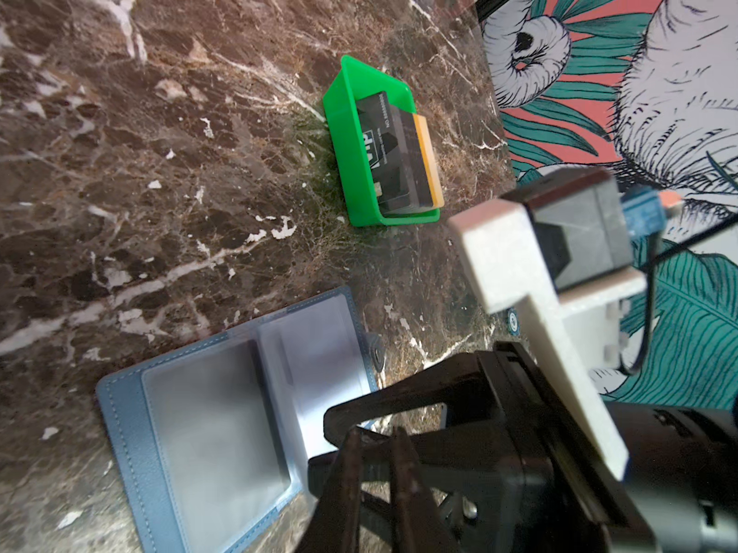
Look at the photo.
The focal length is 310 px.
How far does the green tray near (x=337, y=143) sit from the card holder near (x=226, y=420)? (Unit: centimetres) 20.7 cm
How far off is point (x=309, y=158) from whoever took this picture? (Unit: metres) 0.251 m
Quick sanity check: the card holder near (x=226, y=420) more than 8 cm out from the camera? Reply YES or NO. YES
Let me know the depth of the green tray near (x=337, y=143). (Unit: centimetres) 26.2 cm
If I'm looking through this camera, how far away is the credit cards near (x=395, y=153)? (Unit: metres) 0.258 m
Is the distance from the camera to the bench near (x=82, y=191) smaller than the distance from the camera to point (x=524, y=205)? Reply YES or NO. NO
